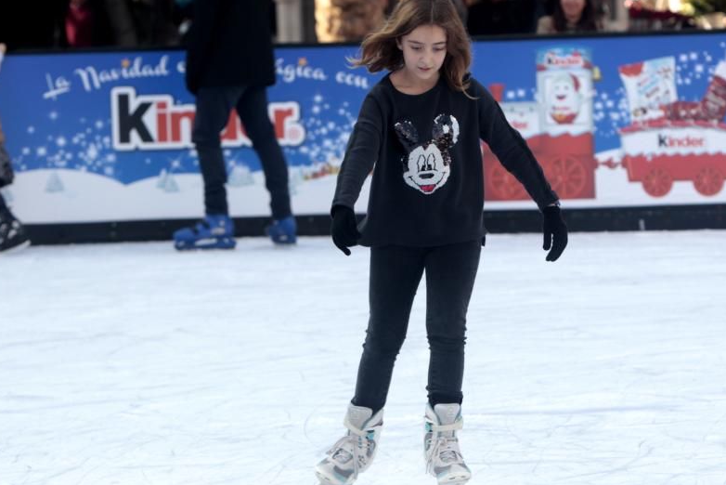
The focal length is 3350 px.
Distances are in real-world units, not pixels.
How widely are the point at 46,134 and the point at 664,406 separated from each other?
1023 centimetres

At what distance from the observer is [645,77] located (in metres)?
18.6

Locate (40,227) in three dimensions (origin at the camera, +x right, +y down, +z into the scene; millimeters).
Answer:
(-1805, -86, 18750)

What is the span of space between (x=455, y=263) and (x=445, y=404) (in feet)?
0.99

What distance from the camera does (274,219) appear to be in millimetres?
17507

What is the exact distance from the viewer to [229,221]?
57.8 feet

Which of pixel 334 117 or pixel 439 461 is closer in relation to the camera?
pixel 439 461

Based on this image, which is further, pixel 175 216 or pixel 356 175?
pixel 175 216

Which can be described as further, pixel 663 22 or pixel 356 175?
pixel 663 22

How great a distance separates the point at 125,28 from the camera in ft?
93.1

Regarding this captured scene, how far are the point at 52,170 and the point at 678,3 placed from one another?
27.7 ft

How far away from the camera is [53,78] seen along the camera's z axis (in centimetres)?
1875

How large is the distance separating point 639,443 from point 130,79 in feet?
36.3

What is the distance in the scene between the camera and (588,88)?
61.0 ft

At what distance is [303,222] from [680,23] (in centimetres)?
383

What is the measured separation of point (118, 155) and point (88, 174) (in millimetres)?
197

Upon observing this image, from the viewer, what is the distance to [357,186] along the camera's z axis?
22.2 feet

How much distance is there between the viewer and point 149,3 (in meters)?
30.3

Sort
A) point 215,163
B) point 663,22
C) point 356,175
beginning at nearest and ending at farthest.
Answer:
point 356,175 → point 215,163 → point 663,22

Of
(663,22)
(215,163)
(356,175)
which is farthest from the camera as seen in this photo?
(663,22)

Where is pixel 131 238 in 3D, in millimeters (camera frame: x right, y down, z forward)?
(-1299, -23, 18792)

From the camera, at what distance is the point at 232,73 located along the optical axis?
56.2ft

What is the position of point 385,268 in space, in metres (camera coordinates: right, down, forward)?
(0.05, 0.05, 7.15)
